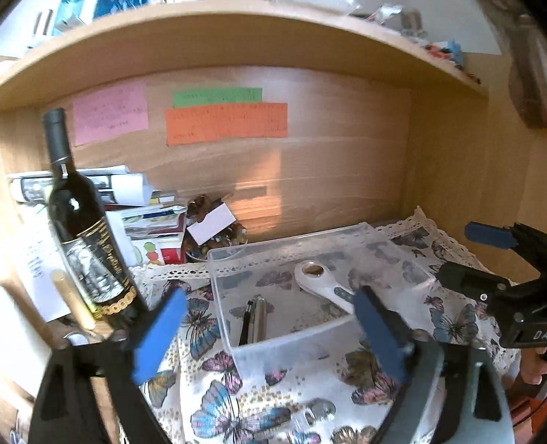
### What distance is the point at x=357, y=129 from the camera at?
Approximately 410 mm.

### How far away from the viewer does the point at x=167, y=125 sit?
The point at x=167, y=125 sits about 309 mm away.

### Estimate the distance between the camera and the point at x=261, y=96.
About 334 mm from the camera.

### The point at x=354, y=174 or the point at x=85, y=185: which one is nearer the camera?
It looks like the point at x=85, y=185 is nearer.

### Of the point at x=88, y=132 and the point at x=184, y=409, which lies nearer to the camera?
That's the point at x=184, y=409.

